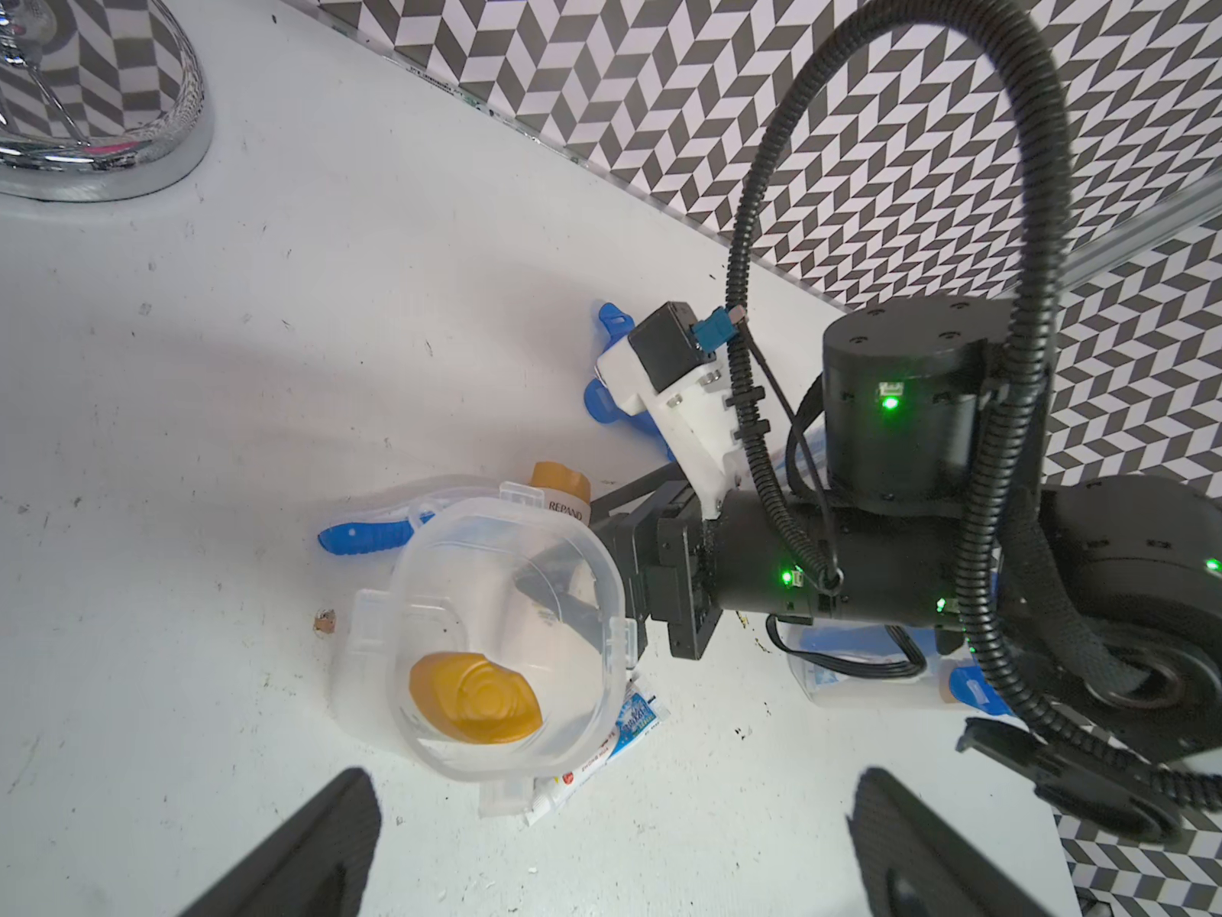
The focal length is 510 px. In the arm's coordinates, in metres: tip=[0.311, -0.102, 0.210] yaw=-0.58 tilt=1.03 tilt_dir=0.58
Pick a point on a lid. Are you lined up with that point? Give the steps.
Lid: pixel (44, 100)
Going straight down, the gripper lands at: (364, 762)
Gap right in the image ≈ -0.190 m
Gap up in the image ≈ 0.261 m
Image right, in the arm's axes = (cos(yaw), sin(yaw)) = (cos(-0.58), sin(-0.58)) = (0.836, -0.548)
Image up, in the arm's axes = (-sin(yaw), cos(yaw)) = (0.548, 0.836)
Move = gap right × image right + gap up × image up = -0.190 × (0.836, -0.548) + 0.261 × (0.548, 0.836) = (-0.016, 0.322) m
New position = tip + move = (0.311, -0.102) + (-0.016, 0.322) = (0.295, 0.220) m
Distance to move = √((-0.016)² + 0.322²) = 0.322 m
Lined up (within 0.02 m)? 0.322 ≥ 0.02, so no
